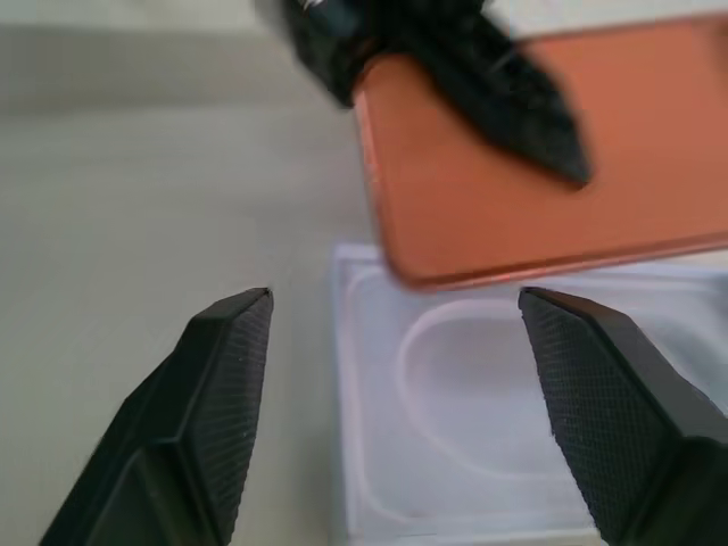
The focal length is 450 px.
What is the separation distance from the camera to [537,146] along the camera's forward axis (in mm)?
134

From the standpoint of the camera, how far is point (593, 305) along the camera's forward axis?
80mm

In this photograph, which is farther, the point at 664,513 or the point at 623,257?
the point at 623,257

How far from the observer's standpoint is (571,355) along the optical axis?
0.258ft

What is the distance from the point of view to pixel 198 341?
71mm

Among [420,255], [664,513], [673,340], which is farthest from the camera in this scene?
[673,340]

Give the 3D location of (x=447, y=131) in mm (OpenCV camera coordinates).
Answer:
(28, -45, 142)

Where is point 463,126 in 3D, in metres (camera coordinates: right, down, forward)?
(0.034, -0.046, 0.143)

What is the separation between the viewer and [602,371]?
0.069 m

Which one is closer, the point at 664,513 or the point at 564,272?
the point at 664,513

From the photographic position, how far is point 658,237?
0.131m

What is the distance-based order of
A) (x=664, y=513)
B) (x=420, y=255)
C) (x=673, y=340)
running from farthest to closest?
(x=673, y=340) → (x=420, y=255) → (x=664, y=513)

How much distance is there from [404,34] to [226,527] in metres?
0.140

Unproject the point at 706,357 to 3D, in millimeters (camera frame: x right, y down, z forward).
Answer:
(158, 39, 201)

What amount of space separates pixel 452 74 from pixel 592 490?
0.119 m

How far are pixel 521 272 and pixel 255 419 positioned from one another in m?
0.087

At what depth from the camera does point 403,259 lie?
0.423 ft

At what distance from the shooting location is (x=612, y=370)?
0.217ft

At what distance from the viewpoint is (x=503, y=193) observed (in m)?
0.137

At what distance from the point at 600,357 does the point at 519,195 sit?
0.077 meters

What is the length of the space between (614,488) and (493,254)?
0.250 feet

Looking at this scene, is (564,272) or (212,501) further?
(564,272)
